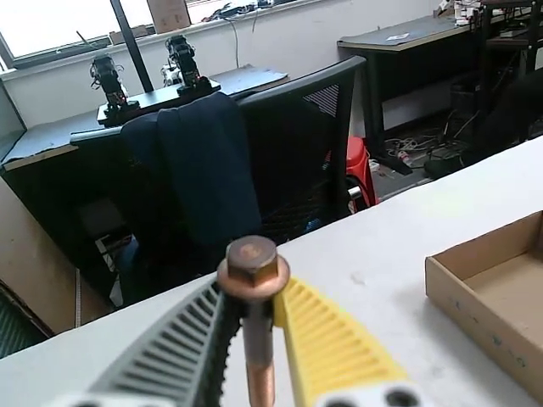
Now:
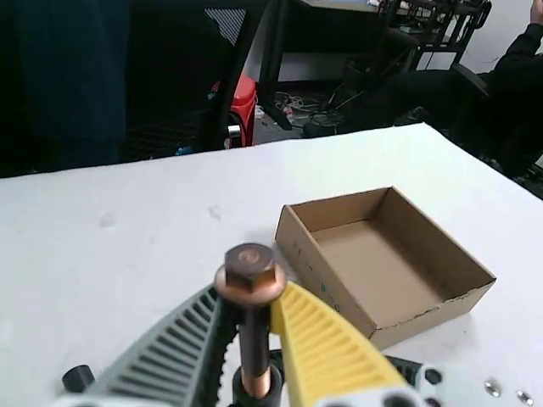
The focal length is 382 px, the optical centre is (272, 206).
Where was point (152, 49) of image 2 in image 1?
[267, 146]
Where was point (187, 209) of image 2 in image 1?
[330, 281]
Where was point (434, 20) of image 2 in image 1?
[538, 13]
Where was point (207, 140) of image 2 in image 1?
[332, 208]
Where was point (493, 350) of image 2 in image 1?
out of view
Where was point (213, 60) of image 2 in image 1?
[319, 137]
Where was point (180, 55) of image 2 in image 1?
[290, 143]
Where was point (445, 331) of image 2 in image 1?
out of view
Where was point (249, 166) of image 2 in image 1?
[379, 225]
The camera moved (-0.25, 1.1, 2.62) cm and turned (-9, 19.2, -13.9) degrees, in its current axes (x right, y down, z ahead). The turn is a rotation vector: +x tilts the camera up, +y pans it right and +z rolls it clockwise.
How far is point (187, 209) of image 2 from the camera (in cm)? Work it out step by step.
Match in image 1: (330, 281)
Lens distortion: small
With the camera's turn undone = (330, 281) rotated by (9, -19.2, 13.9) degrees = (189, 217)
Shift in y = 217 - 209 = 8 px, too small to triangulate
Depth by eye ≈ 52.7 cm
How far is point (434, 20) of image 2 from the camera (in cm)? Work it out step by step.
Match in image 1: (538, 13)
Lens distortion: small
With the camera's turn undone = (538, 13) rotated by (9, -19.2, 13.9) degrees = (431, 24)
Shift in y = 24 - 20 = 4 px, too small to triangulate
Depth by eye ≈ 198.7 cm
